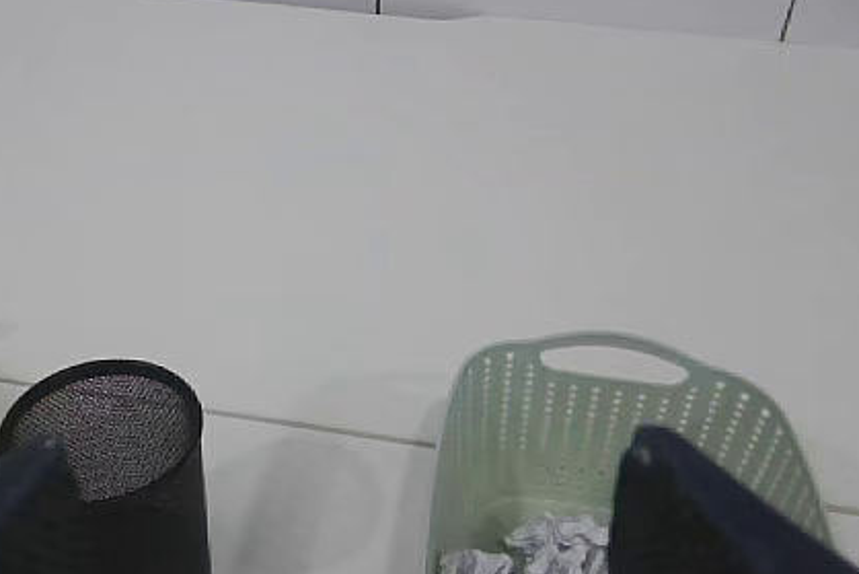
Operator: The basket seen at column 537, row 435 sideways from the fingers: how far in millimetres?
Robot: Right 104 mm
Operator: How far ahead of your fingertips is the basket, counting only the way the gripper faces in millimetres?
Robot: 321 mm
